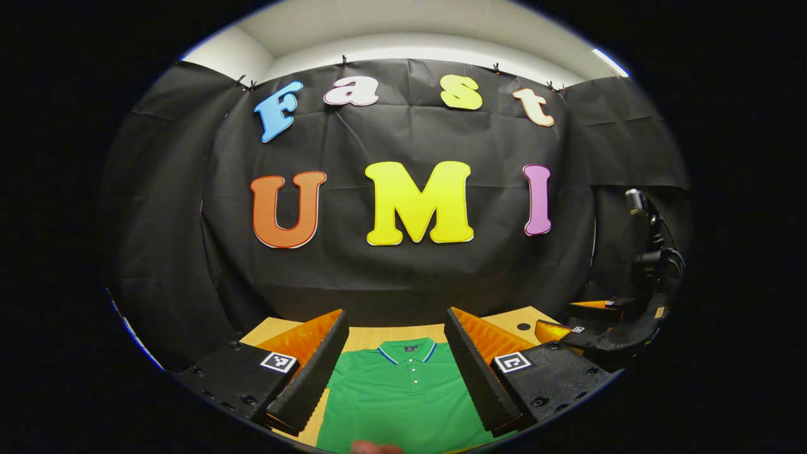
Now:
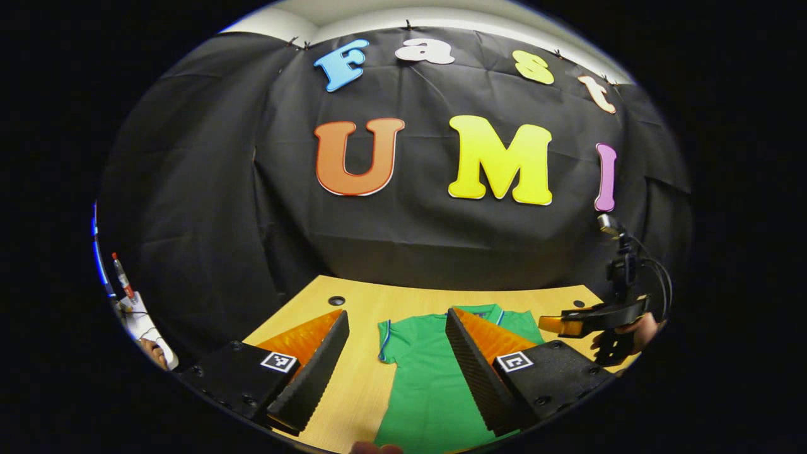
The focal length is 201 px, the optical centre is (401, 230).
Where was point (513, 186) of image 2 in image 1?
[430, 228]
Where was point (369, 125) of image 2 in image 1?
[295, 179]
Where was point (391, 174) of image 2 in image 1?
[316, 227]
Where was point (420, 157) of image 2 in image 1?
[340, 208]
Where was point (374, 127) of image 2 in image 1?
[299, 181]
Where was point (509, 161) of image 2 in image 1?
[424, 204]
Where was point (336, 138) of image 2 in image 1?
[268, 193]
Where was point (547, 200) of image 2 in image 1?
[468, 237]
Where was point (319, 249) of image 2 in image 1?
[262, 295]
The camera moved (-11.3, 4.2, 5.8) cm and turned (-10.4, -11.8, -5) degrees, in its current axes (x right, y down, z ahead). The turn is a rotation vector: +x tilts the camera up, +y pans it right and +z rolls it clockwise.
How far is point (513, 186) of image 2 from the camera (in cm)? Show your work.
Same point in image 1: (430, 228)
Lens distortion: too large to triangulate
Depth by eye: about 51.5 cm
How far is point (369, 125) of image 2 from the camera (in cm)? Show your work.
Same point in image 1: (295, 179)
Lens distortion: too large to triangulate
Depth by eye: about 56.1 cm
